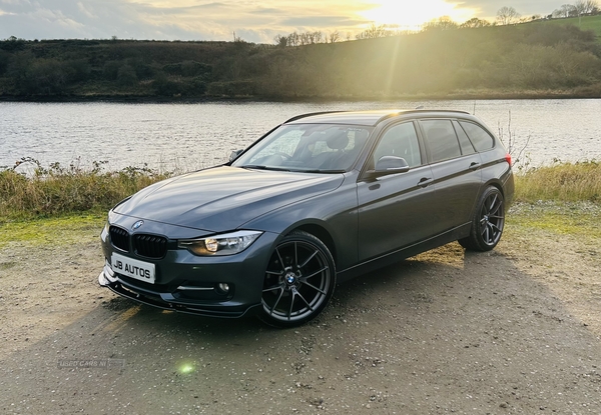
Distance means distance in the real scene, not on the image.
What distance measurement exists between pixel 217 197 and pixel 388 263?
177 cm

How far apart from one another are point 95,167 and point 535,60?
68.4 meters

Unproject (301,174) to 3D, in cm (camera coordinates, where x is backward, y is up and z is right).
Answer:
(-452, 30, 0)

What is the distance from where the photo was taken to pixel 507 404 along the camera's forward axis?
9.80 ft

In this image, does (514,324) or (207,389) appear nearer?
(207,389)

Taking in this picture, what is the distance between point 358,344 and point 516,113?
39.5m

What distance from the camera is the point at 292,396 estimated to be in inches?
121

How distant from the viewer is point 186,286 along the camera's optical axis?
360 centimetres

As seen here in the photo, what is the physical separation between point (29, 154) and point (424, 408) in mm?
25272

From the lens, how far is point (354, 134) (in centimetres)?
485

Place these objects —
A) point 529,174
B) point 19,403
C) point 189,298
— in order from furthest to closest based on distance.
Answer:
point 529,174 → point 189,298 → point 19,403

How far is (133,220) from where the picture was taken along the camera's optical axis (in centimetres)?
389

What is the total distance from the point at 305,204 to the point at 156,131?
31446mm

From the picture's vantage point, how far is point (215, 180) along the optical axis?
4578mm

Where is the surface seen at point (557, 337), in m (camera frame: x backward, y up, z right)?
(-3.89, -1.00, 1.98)

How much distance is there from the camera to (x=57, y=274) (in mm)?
5516

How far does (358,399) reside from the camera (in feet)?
9.96

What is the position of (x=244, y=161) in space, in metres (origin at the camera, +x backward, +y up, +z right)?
(-5.32, 0.49, -0.59)

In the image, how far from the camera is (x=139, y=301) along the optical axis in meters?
3.81

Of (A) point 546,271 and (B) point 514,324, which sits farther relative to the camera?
(A) point 546,271

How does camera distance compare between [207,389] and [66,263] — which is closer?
[207,389]

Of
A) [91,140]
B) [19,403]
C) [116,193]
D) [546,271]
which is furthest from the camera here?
[91,140]

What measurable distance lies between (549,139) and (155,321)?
25363 millimetres
